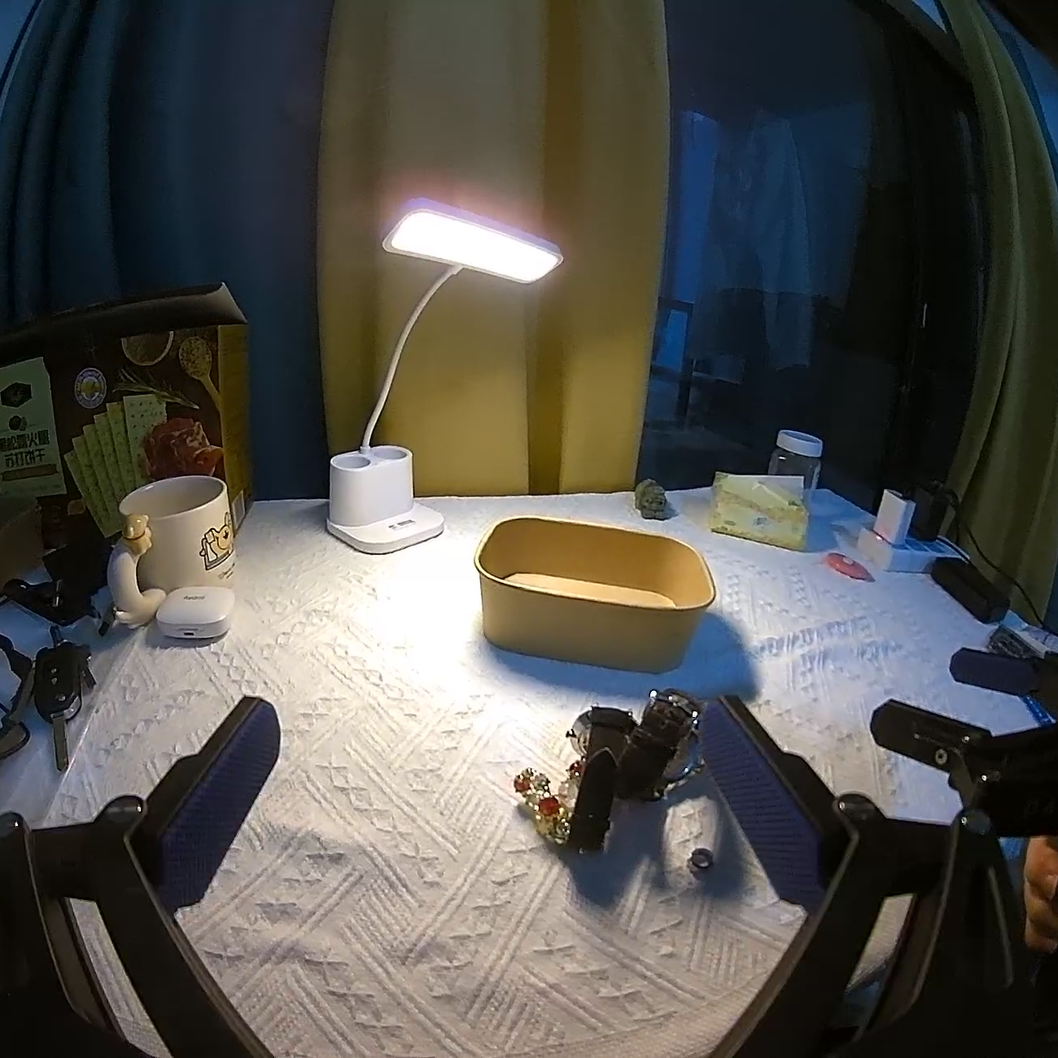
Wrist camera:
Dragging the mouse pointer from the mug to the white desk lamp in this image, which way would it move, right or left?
right
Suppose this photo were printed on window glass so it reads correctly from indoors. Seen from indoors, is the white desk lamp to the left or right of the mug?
right
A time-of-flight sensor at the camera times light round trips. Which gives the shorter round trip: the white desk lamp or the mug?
the mug
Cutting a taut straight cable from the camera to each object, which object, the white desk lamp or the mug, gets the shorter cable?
the mug
